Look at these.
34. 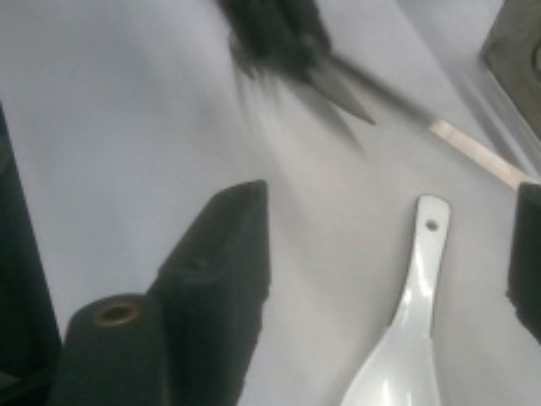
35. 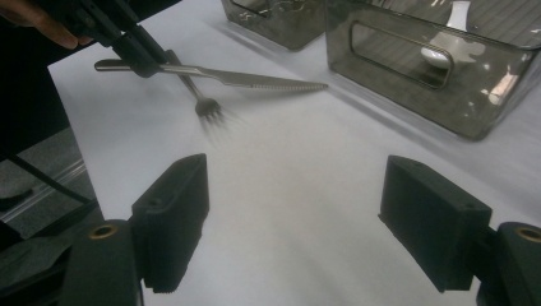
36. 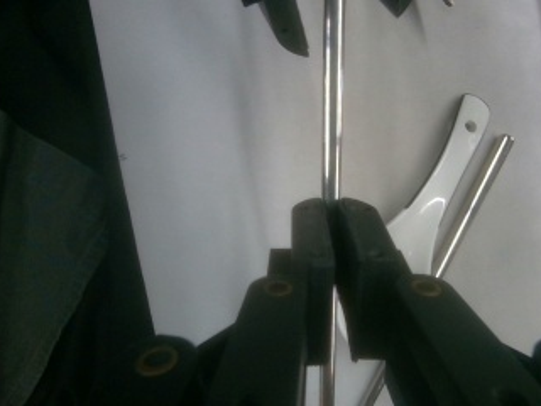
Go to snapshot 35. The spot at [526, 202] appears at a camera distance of 0.167 metres.
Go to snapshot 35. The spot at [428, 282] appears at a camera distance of 0.152 metres.
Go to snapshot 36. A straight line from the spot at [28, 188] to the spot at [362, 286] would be 0.220 metres long.
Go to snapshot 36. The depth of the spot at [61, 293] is 0.222 metres.
